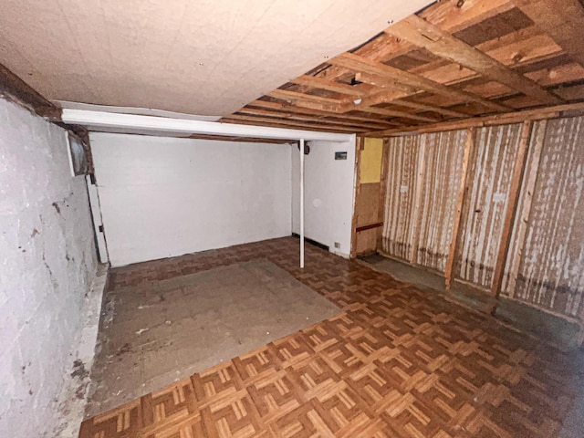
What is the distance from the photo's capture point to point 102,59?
1091mm

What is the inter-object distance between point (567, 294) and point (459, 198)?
1424mm

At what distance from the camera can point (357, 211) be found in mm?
4219

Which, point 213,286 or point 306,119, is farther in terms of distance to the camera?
point 213,286

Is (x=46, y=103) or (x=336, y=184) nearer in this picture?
(x=46, y=103)

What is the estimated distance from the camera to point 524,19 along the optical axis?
103cm

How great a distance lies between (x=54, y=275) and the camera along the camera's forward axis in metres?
1.91

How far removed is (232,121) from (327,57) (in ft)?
6.26

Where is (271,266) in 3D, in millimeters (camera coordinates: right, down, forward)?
(-345, 806, 4070)

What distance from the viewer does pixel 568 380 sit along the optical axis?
188cm

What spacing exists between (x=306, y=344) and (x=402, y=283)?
1.89m

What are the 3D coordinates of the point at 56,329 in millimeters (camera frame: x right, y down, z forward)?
(-1738, 817, 1782)

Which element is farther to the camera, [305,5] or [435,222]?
[435,222]

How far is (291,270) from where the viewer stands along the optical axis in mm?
3918

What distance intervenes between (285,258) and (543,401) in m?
3.38

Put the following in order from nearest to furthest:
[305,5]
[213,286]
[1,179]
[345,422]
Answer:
[305,5] → [1,179] → [345,422] → [213,286]

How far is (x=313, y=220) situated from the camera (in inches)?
203

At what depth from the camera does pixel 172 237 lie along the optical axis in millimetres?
4527

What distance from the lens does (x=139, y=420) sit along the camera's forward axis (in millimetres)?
1606

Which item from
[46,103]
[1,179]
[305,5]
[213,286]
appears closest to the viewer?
[305,5]

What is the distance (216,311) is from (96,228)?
2.65 metres

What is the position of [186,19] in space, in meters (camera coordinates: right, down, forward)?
(-0.35, -0.66, 0.80)

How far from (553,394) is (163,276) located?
172 inches
